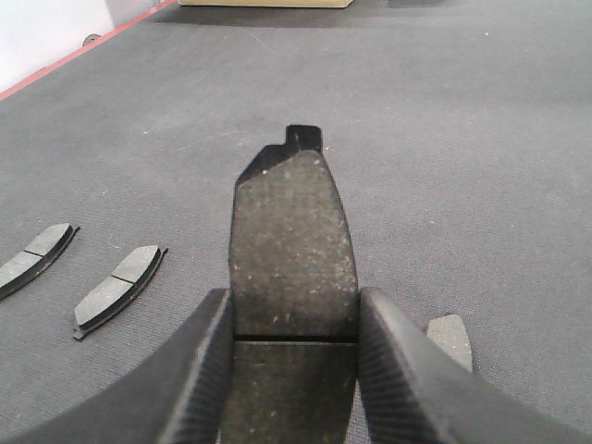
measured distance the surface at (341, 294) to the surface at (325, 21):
93.6 centimetres
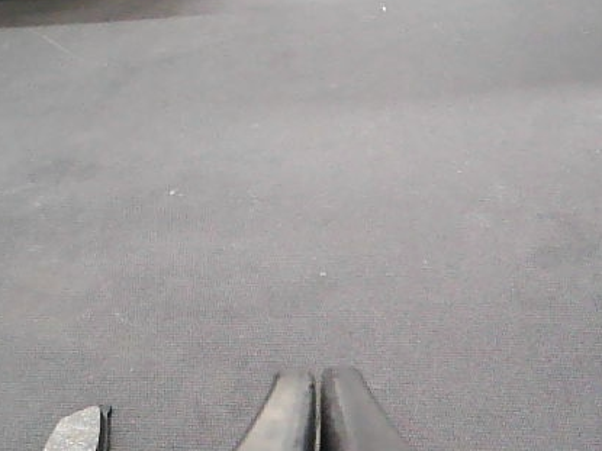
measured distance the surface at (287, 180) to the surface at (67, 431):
28.1 centimetres
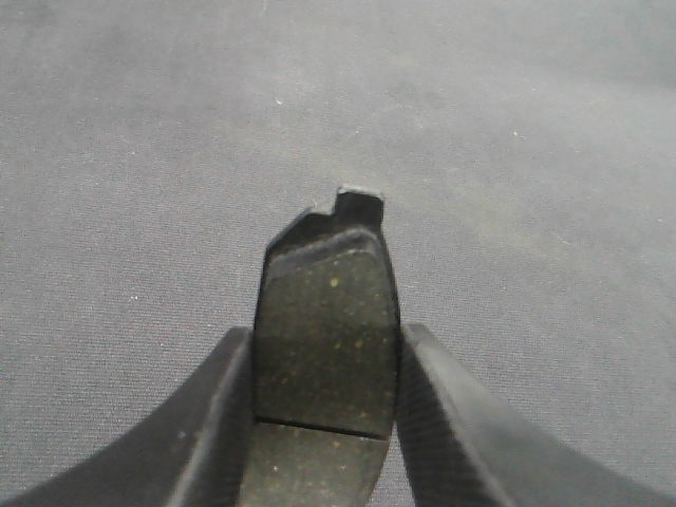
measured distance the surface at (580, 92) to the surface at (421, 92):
24.3 centimetres
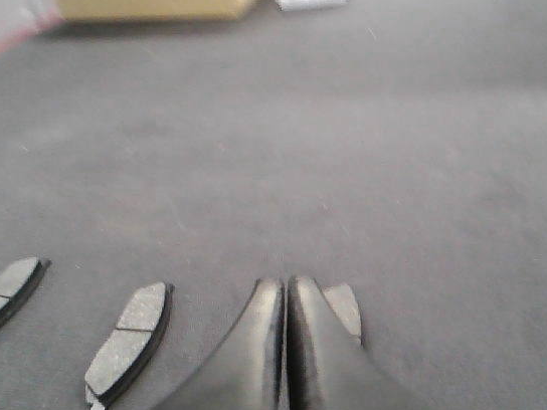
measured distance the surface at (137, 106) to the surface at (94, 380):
49.2 centimetres
